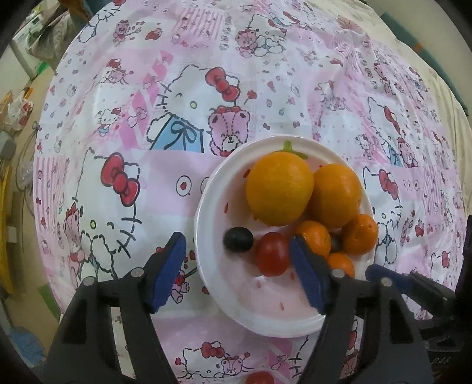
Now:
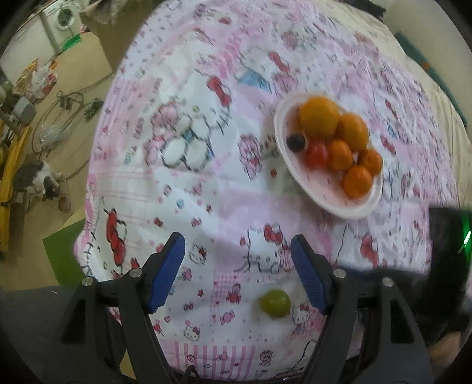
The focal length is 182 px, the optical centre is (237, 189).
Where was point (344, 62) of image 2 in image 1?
[326, 59]
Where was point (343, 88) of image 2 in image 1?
[327, 103]
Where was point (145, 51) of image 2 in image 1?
[59, 112]
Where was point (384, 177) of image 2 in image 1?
[379, 242]
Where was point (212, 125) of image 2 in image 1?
[112, 247]
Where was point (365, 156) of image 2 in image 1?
[354, 228]
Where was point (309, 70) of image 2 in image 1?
[272, 86]
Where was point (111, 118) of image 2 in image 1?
[43, 208]
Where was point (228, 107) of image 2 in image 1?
[134, 205]
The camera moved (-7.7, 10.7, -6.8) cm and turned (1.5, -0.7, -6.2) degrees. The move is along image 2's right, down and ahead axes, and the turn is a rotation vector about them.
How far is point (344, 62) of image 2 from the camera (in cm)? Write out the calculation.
Same point in image 1: (326, 59)
Lens distortion: too large to triangulate
Depth ~ 31.7 cm
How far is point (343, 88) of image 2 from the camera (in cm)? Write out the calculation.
Same point in image 1: (327, 103)
Lens distortion: too large to triangulate
Depth ~ 28.0 cm
